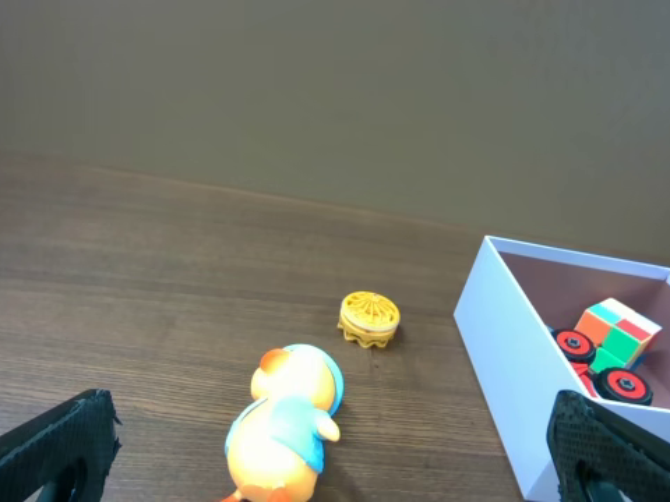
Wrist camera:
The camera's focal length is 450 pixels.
Work out how far the surface at (510, 170) is from the duck seen at (285, 439).
a) 51.0 cm b) 104.5 cm
a
Let me check the distance from the surface at (304, 320) to the surface at (246, 144).
a) 29.0 cm b) 58.4 cm c) 117.6 cm d) 14.4 cm
a
need distance the surface at (162, 435) to the surface at (454, 297)
a) 21.3 cm b) 45.8 cm c) 14.6 cm d) 31.3 cm
d
